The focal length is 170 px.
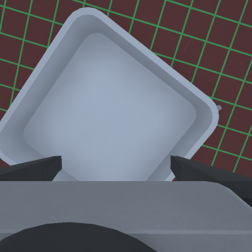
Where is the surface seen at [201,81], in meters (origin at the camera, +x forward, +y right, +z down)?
(0.203, 0.088, -0.052)

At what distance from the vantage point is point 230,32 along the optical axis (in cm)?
19.5

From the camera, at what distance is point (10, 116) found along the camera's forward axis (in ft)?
0.556

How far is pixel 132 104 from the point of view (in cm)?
20.5

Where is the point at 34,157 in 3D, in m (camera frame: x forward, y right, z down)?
(0.203, -0.106, 0.036)

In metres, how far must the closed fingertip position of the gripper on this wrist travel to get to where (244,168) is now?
0.174

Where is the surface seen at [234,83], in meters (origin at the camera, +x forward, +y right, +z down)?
(0.202, 0.127, -0.050)

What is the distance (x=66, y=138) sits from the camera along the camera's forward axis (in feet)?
0.699

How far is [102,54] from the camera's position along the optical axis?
0.652 feet

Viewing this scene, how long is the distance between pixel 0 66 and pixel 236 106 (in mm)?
284

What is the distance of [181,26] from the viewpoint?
19.5cm

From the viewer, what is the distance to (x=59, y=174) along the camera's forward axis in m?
0.205

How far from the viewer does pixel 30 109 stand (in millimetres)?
195

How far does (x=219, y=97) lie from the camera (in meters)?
0.205

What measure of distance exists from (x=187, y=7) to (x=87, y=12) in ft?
0.375

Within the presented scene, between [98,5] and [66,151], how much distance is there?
0.173 m

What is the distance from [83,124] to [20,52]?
110 millimetres

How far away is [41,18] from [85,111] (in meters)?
0.115

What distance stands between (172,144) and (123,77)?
10.0 cm
